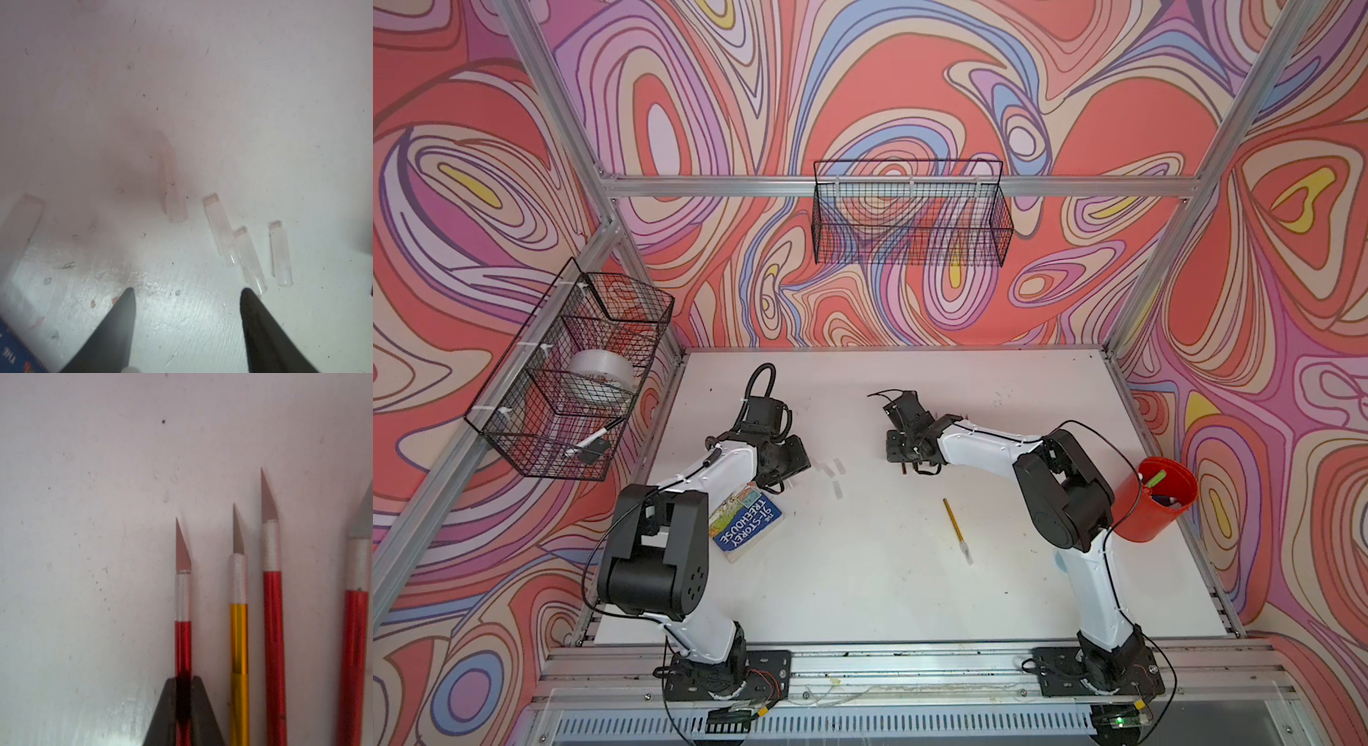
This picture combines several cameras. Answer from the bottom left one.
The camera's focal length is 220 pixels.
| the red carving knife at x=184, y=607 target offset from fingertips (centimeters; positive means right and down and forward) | -0.2, -2.6, 2.0 |
